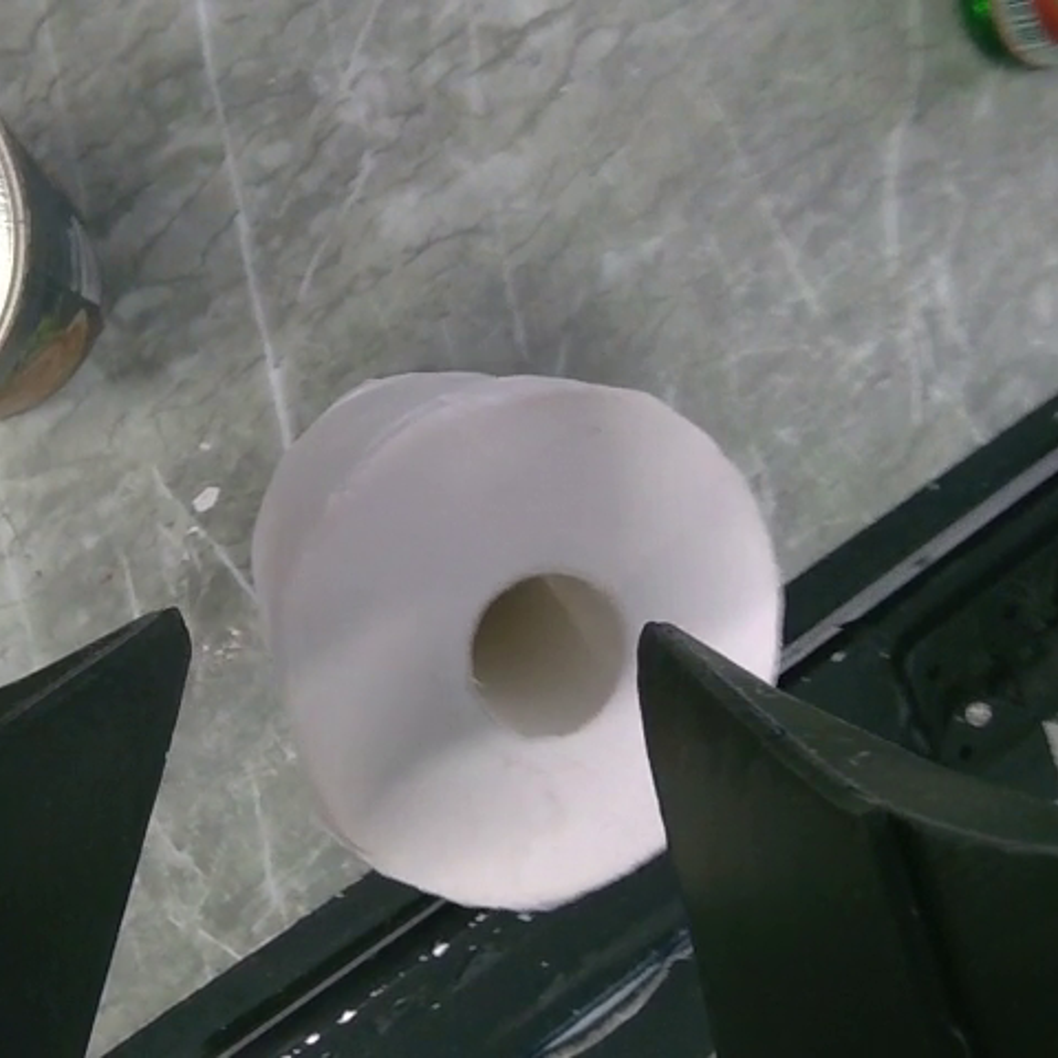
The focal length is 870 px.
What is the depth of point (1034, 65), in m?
0.298
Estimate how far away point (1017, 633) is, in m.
0.333
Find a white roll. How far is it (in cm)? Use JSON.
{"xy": [472, 538], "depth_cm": 16.6}
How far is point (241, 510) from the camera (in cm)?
25.5
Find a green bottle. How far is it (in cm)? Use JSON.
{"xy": [1006, 38], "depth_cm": 27.4}
